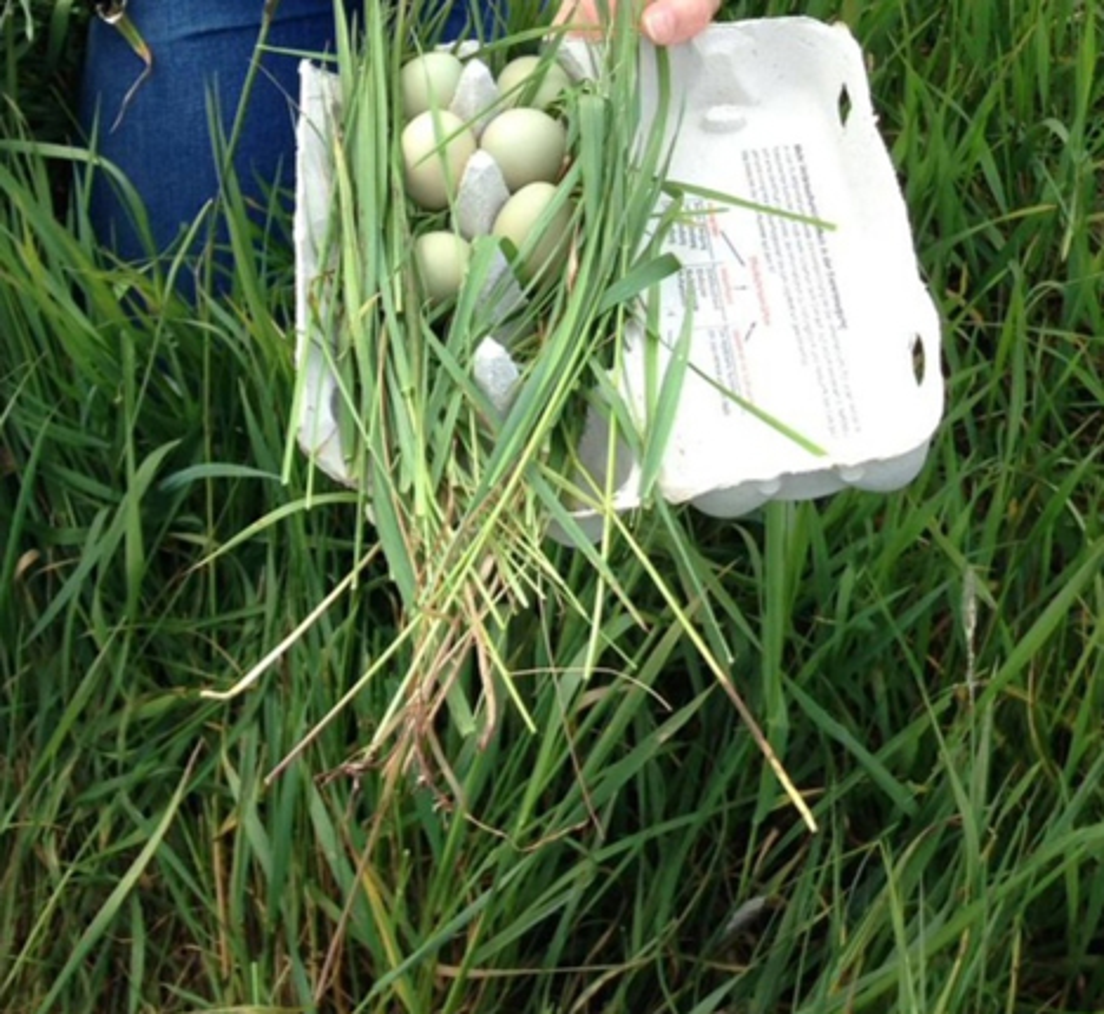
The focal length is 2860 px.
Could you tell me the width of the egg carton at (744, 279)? 24.0 centimeters
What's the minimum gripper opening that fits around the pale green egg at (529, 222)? 3.4 centimeters
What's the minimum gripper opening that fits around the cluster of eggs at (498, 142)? 6.2 centimeters
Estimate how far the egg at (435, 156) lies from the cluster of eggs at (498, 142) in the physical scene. 2.5 centimeters
